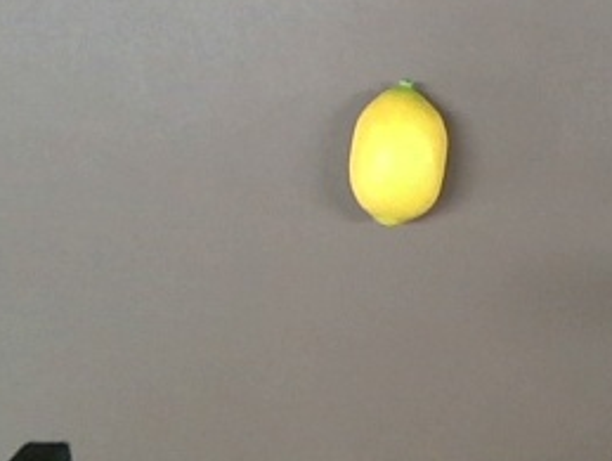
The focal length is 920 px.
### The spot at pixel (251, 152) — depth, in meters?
0.641

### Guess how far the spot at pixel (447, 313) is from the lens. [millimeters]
639

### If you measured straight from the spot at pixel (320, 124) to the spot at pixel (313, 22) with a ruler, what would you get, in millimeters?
69

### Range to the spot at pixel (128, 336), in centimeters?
67.9

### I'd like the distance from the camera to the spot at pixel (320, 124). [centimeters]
63.0

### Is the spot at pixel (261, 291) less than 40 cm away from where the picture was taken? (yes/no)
No

